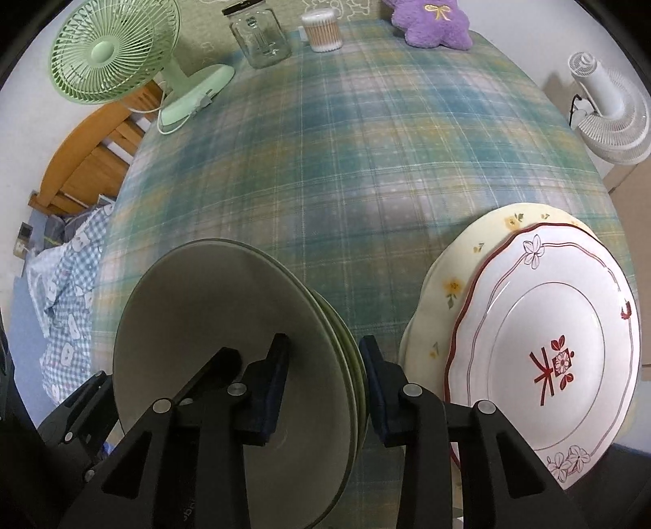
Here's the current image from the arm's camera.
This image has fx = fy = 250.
What's the range from the camera to the surface at 521,335? (in mm) From where the picture was taken, the surface at 521,335 is about 117 mm away.
Is the surface at 131,298 less than 200 mm from the camera? (Y/N) Y
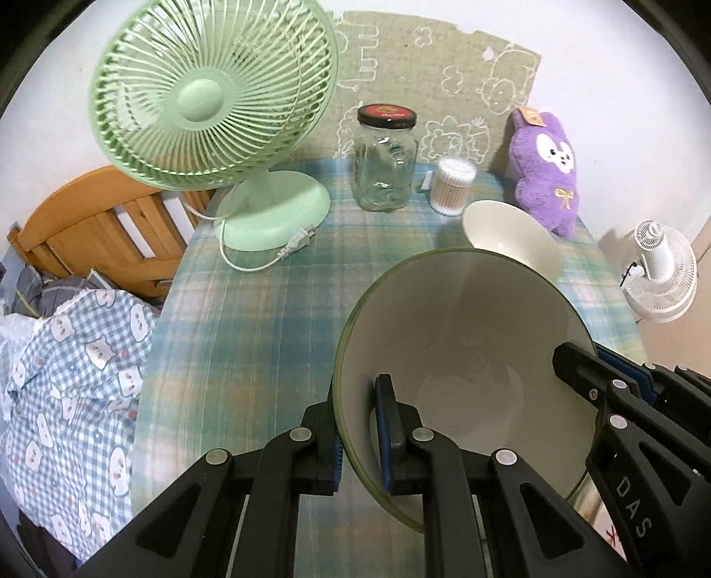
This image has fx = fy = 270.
What's the range from the camera to the surface at 300,533? (in mm) From where the picture was taken, the surface at 300,533 is about 167 mm away.
Is the surface at 153,266 less than 400 mm from the camera? (Y/N) N
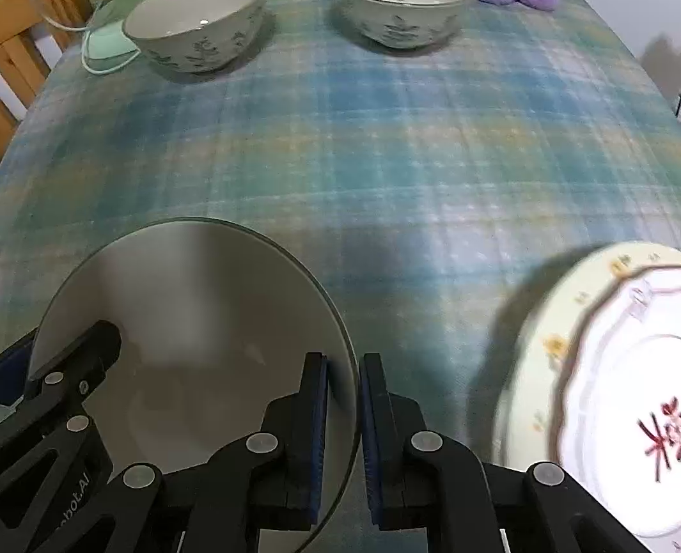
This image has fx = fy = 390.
What's the range from the camera to the surface at 547,440? (in mm) From where the picture was taken, the surface at 547,440 is about 138 mm away.
Is the surface at 350,355 less than 200 mm from the camera? (Y/N) Y
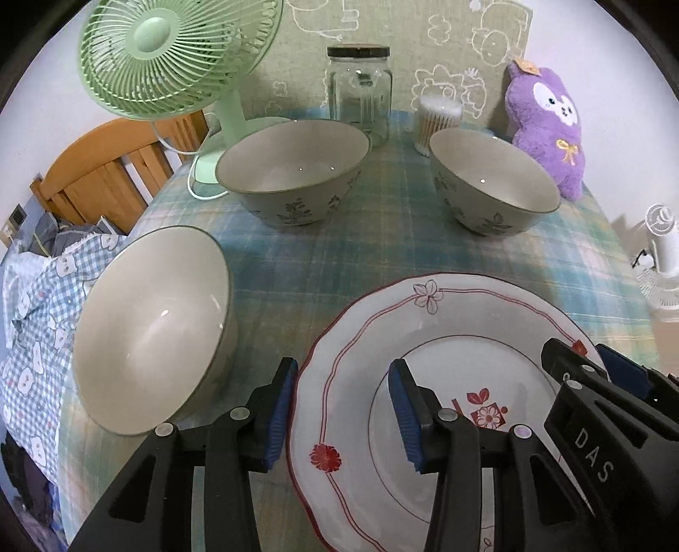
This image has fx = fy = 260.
What's the range from the camera to the surface at 361,218? (in mm) From where the picture was taken, the surface at 361,218 is about 230 mm away.
Is the surface at 332,442 less than 40 mm from the camera? (Y/N) N
